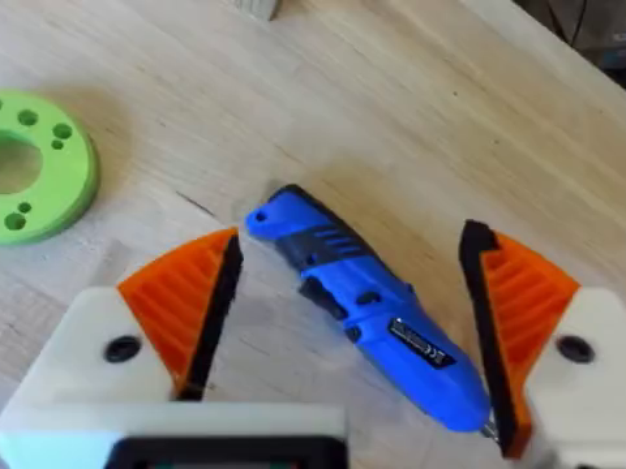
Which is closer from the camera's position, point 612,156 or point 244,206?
point 244,206

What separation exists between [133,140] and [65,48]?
0.253 feet

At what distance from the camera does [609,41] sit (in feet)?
4.249

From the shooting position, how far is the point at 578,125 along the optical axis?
1.433ft

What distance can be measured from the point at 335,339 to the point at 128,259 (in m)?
0.145

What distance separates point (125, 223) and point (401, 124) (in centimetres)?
22.1

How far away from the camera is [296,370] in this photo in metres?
0.319

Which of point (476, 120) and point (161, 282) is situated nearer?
point (161, 282)

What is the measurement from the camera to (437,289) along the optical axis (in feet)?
1.178

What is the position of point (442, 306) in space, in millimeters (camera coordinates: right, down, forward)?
(98, 55, 357)

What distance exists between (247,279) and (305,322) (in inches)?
1.95

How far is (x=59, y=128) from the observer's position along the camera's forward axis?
0.978 feet

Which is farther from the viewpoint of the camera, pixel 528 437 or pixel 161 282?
pixel 161 282

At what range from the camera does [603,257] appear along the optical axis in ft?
1.338

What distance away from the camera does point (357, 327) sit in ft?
1.001

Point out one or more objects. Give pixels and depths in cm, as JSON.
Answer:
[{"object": "blue screwdriver", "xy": [365, 319], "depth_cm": 30.1}]

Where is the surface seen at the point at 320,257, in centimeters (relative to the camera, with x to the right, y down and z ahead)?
(0.5, 1.5, 30.6)

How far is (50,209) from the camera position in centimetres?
28.5
